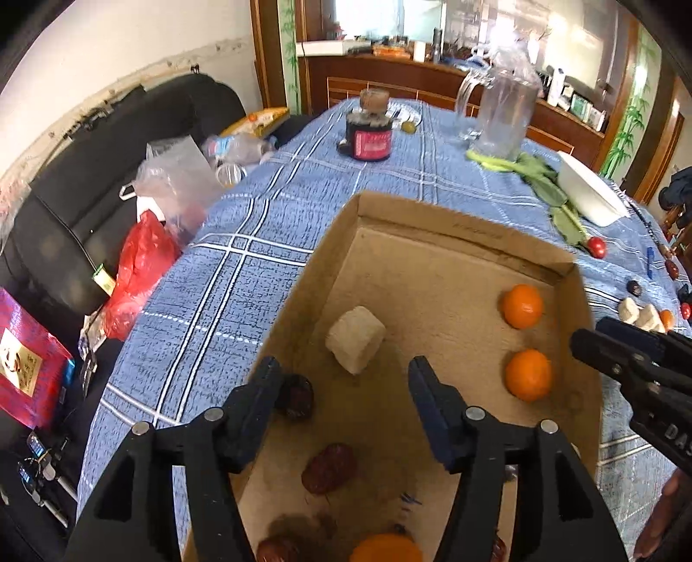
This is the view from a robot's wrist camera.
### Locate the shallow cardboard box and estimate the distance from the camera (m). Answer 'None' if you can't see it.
[458, 228], 0.194 m

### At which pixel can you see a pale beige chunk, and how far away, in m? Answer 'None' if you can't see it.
[355, 340], 0.139 m

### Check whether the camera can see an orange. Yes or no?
yes

